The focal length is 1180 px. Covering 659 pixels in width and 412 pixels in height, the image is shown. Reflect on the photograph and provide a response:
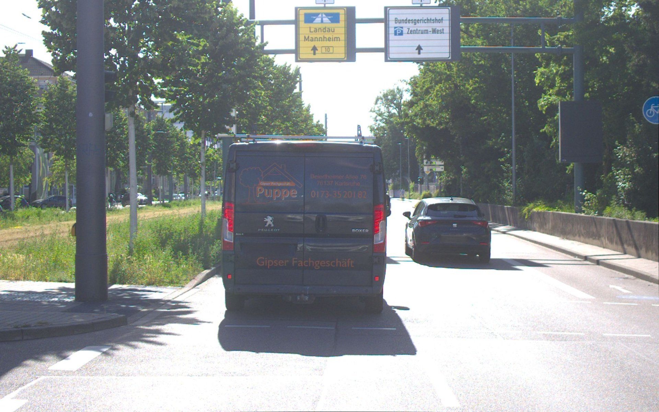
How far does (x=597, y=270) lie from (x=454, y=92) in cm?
3980

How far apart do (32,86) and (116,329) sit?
133ft

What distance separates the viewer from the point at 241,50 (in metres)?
30.8

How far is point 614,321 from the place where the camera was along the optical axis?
48.8 feet

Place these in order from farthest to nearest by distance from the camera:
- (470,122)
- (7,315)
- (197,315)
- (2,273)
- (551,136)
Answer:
1. (470,122)
2. (551,136)
3. (2,273)
4. (197,315)
5. (7,315)

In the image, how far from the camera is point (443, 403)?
870 centimetres

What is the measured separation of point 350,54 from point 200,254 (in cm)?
1563

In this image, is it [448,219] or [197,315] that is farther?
[448,219]

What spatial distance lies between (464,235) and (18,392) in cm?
1727

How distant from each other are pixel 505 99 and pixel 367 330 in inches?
1712

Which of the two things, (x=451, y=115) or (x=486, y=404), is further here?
(x=451, y=115)

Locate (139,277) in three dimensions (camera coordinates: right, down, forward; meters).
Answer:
(-3.09, 1.23, 19.35)

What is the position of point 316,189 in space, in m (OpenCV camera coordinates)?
(-0.12, -0.15, 13.87)

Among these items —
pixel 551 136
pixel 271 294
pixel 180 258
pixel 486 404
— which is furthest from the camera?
pixel 551 136

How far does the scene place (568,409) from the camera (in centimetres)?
860

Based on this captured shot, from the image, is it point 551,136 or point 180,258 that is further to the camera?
point 551,136

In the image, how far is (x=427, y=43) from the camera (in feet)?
120

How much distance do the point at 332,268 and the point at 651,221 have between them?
15.0 metres

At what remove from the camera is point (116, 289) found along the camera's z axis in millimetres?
16053

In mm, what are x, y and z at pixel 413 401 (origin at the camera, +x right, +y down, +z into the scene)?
(649, 1494, 8844)

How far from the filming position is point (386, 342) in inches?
482

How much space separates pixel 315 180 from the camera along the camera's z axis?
13843 mm

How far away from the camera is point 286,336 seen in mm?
12803
